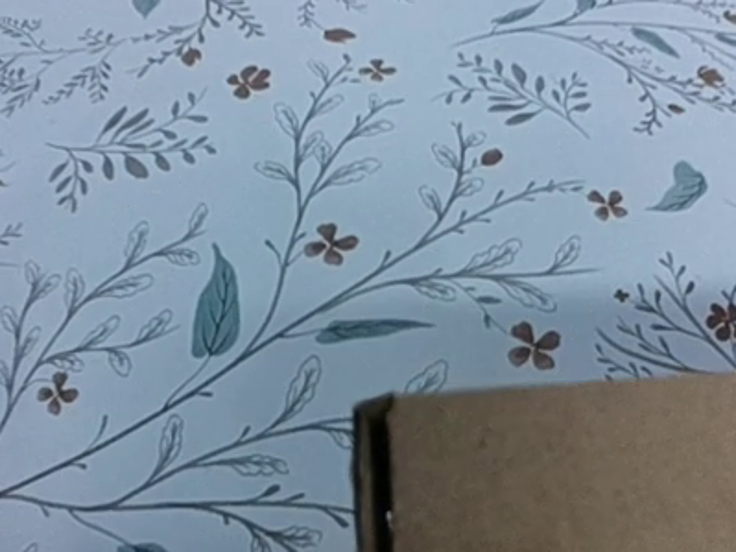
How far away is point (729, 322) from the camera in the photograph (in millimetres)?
157

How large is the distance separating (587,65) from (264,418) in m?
0.167

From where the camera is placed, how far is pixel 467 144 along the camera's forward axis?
194 millimetres

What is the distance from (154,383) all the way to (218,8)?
0.540ft

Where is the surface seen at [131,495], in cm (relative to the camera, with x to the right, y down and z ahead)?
(-5.9, 5.3, 14.1)

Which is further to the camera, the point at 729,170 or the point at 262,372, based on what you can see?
the point at 729,170

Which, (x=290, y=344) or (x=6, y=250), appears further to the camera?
(x=6, y=250)

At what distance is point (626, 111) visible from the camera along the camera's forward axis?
0.201 meters

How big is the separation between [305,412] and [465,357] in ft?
0.139

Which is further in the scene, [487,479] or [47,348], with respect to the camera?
[47,348]

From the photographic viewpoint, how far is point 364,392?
153 millimetres

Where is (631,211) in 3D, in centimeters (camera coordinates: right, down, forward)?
(7.9, -2.0, 17.8)

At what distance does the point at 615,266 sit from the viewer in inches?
6.62

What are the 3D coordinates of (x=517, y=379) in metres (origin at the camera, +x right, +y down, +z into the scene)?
(0.037, 0.026, 0.153)

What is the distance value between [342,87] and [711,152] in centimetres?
12.9

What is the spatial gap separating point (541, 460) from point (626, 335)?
11.7 centimetres

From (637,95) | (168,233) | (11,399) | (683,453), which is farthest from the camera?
(637,95)

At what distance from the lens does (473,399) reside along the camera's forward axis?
0.057 meters

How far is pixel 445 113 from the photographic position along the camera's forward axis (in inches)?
7.96

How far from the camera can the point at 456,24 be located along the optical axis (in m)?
0.229

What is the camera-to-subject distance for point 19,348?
16.5 cm

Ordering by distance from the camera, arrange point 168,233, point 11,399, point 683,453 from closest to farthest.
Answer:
point 683,453, point 11,399, point 168,233

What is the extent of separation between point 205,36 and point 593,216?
163 millimetres
